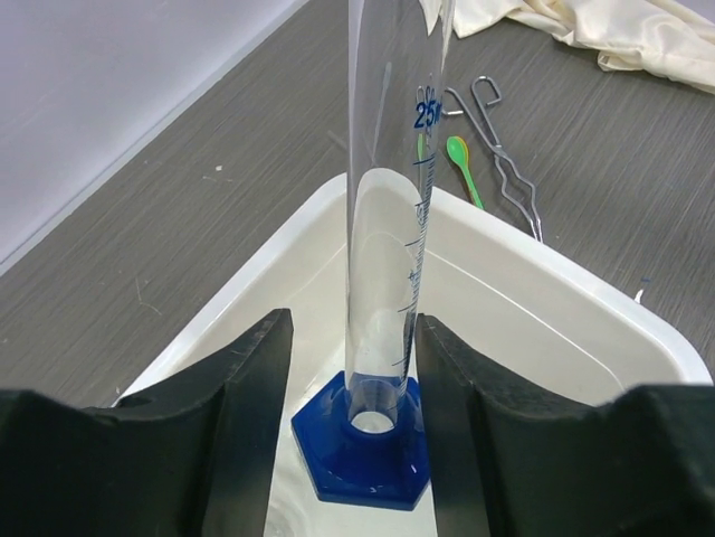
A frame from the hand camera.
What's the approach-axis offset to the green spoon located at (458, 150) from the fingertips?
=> About 32.0 centimetres, forward only.
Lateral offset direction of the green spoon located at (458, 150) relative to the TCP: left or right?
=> It's right for the green spoon located at (458, 150).
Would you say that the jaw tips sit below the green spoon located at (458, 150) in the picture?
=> Yes.
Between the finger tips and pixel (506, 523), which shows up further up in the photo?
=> The finger tips are further up in the photo.
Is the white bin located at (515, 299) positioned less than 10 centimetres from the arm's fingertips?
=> No
